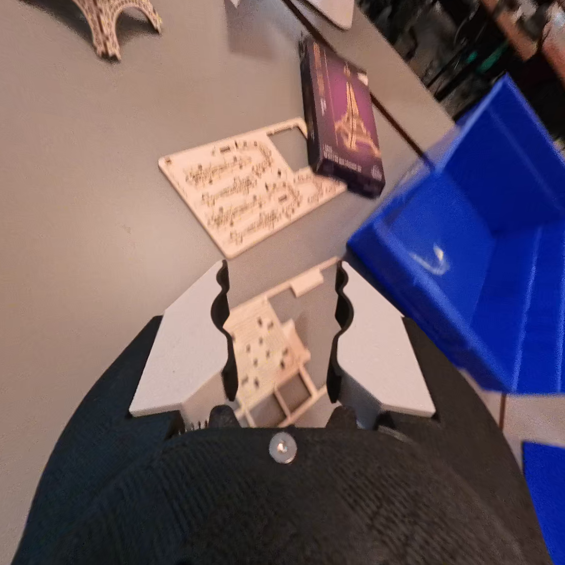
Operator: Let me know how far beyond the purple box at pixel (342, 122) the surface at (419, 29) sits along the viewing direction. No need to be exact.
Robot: Close to 81 inches.
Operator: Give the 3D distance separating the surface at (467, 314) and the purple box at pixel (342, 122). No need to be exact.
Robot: Roughly 11 inches.
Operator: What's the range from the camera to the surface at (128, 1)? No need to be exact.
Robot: 7 inches.
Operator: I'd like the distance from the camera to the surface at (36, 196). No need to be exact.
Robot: I'd say 6 inches.
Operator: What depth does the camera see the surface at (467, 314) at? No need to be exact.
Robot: Roughly 12 inches.
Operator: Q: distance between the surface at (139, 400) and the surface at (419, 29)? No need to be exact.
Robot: 143 inches
